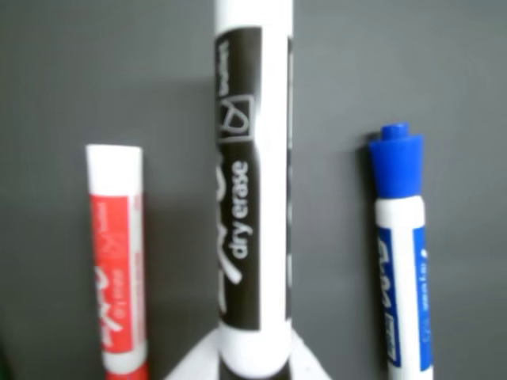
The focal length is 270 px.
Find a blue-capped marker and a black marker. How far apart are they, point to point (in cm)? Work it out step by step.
Blue-capped marker: at (403, 253), depth ≈ 10.8 cm
Black marker: at (253, 199), depth ≈ 5.9 cm
Difference across the image ≈ 6.3 cm
Depth difference = 10.8 − 5.9 = 4.9 cm
Straight-line distance = √(difference across the image² + depth difference²) = √(6.3² + 4.9²) = 8.0 cm
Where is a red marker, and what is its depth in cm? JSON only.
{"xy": [116, 262], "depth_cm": 10.5}
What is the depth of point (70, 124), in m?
0.114
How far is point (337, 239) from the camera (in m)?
0.125
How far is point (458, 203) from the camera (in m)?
0.125
